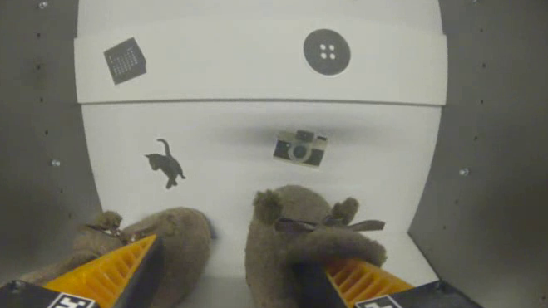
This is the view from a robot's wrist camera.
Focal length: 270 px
Is the distance from the camera to the black cat sticker at <165, 162> greater than the distance to the spot at <33, 206>?
A. Yes B. No
A
Does the spot at <102, 109> lie farther from the camera than the spot at <61, 47>?
A. Yes B. No
A
Range to the spot at <206, 160>?
A. 23.5 centimeters B. 92.6 centimeters C. 11.8 centimeters D. 46.6 centimeters
A
Please give distance of the dark button sticker at <327, 51> from the dark square sticker at <124, 61>.
A. 17.7 centimeters B. 8.0 centimeters C. 11.9 centimeters D. 26.3 centimeters
A
Can you tell how far the dark square sticker at <124, 61> is from the camera?
A. 168.0 centimeters B. 19.7 centimeters C. 82.3 centimeters D. 40.3 centimeters
B
